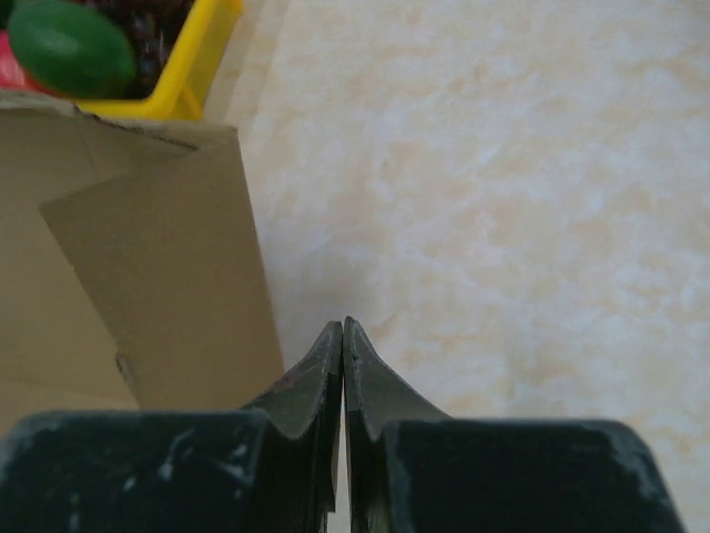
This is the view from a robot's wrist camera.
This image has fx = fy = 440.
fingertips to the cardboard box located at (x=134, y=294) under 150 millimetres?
yep
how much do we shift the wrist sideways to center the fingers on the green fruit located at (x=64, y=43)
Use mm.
183 left
